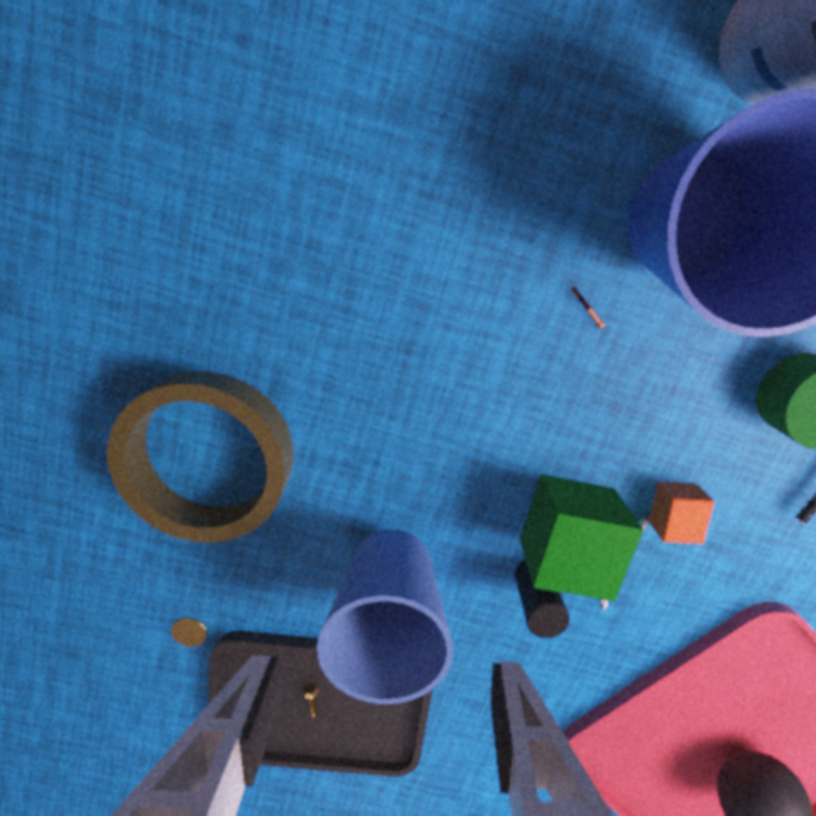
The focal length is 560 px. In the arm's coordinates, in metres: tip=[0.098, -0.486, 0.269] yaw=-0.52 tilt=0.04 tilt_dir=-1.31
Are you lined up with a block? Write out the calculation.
Block: at (578, 538)
Going straight down, the gripper lands at: (406, 401)
Error right in the image ≈ 0.092 m
Error up in the image ≈ -0.059 m
Image right, in the arm's axes = (cos(yaw), sin(yaw)) = (cos(-0.52), sin(-0.52)) = (0.868, -0.497)
Image up, in the arm's axes = (-sin(yaw), cos(yaw)) = (0.497, 0.868)
Move = error right × image right + error up × image up = 0.092 × (0.868, -0.497) + (-0.059) × (0.497, 0.868) = (0.051, -0.097) m
New position = tip + move = (0.098, -0.486) + (0.051, -0.097) = (0.149, -0.583) m
Distance to move = √(0.051² + (-0.097)²) = 0.110 m
Lined up (within 0.02 m)? 0.110 ≥ 0.02, so no
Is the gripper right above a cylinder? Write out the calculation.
Cylinder: at (541, 606)
Going straight down, the gripper lands at: (406, 401)
Error right in the image ≈ 0.077 m
Error up in the image ≈ -0.104 m
Image right, in the arm's axes = (cos(yaw), sin(yaw)) = (cos(-0.52), sin(-0.52)) = (0.868, -0.497)
Image up, in the arm's axes = (-sin(yaw), cos(yaw)) = (0.497, 0.868)
Move = error right × image right + error up × image up = 0.077 × (0.868, -0.497) + (-0.104) × (0.497, 0.868) = (0.015, -0.129) m
New position = tip + move = (0.098, -0.486) + (0.015, -0.129) = (0.113, -0.615) m
Distance to move = √(0.015² + (-0.129)²) = 0.130 m
Lined up (within 0.02 m)? 0.130 ≥ 0.02, so no
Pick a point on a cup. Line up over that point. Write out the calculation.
Cup: at (386, 633)
Going straight down, the gripper lands at: (406, 401)
Error right in the image ≈ -0.010 m
Error up in the image ≈ -0.133 m
Image right, in the arm's axes = (cos(yaw), sin(yaw)) = (cos(-0.52), sin(-0.52)) = (0.868, -0.497)
Image up, in the arm's axes = (-sin(yaw), cos(yaw)) = (0.497, 0.868)
Move = error right × image right + error up × image up = -0.010 × (0.868, -0.497) + (-0.133) × (0.497, 0.868) = (-0.075, -0.110) m
New position = tip + move = (0.098, -0.486) + (-0.075, -0.110) = (0.023, -0.596) m
Distance to move = √((-0.075)² + (-0.110)²) = 0.133 m
Lined up before the move (within 0.02 m)? 0.133 ≥ 0.02, so no
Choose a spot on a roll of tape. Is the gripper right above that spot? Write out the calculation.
Roll of tape: at (174, 505)
Going straight down, the gripper lands at: (406, 401)
Error right in the image ≈ -0.135 m
Error up in the image ≈ -0.061 m
Image right, in the arm's axes = (cos(yaw), sin(yaw)) = (cos(-0.52), sin(-0.52)) = (0.868, -0.497)
Image up, in the arm's axes = (-sin(yaw), cos(yaw)) = (0.497, 0.868)
Move = error right × image right + error up × image up = -0.135 × (0.868, -0.497) + (-0.061) × (0.497, 0.868) = (-0.147, 0.014) m
New position = tip + move = (0.098, -0.486) + (-0.147, 0.014) = (-0.049, -0.472) m
Distance to move = √((-0.147)² + 0.014²) = 0.148 m
Lined up (within 0.02 m)? 0.148 ≥ 0.02, so no
